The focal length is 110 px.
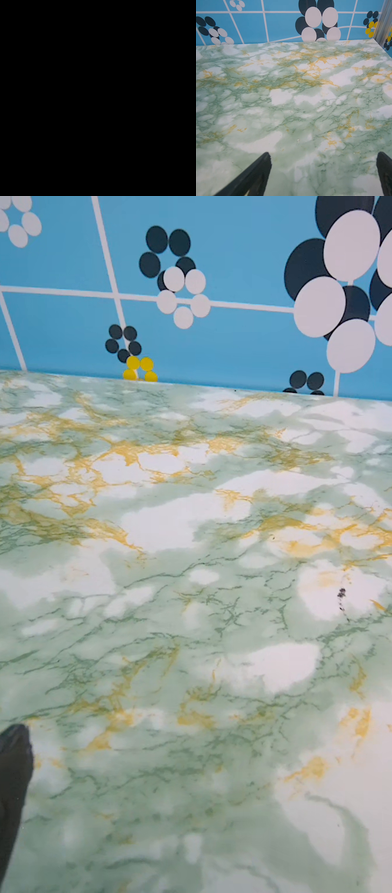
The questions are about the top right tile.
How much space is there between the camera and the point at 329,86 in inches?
9.45

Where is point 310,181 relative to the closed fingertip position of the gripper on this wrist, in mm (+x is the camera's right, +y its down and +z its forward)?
(2, 51, 48)

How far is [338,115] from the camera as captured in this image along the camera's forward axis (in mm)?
192

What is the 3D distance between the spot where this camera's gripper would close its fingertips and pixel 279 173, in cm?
8.4

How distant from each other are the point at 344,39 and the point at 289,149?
431mm

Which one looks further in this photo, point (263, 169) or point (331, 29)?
point (331, 29)

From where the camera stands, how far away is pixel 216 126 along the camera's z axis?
21.2 centimetres

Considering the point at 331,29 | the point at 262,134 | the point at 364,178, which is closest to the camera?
the point at 364,178

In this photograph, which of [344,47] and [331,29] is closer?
[344,47]

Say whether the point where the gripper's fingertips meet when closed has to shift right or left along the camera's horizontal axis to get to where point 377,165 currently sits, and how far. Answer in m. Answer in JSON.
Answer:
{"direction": "right", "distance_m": 0.047}

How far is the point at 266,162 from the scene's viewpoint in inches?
4.14

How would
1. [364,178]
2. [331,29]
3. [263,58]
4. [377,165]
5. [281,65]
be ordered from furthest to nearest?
1. [331,29]
2. [263,58]
3. [281,65]
4. [364,178]
5. [377,165]

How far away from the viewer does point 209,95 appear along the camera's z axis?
26.0 cm

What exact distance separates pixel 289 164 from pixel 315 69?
20.8 centimetres

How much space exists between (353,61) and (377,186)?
10.75 inches

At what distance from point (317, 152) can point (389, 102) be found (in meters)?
0.180

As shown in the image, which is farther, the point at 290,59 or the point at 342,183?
the point at 290,59

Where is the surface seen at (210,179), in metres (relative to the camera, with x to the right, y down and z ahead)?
(-0.103, 0.097, 0.164)

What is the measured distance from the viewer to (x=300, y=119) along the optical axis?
19.8 centimetres

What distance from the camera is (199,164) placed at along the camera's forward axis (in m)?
0.179

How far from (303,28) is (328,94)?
11.14 inches

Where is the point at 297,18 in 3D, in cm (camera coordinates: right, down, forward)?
(1.5, -25.1, 37.4)

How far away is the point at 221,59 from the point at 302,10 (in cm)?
27.7

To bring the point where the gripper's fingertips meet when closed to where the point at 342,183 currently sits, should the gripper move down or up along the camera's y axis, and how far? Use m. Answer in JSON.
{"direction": "down", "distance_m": 0.053}

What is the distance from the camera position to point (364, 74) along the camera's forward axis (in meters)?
0.252

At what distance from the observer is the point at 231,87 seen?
0.887 feet

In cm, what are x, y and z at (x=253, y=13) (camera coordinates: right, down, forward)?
(-12.1, -24.5, 37.1)
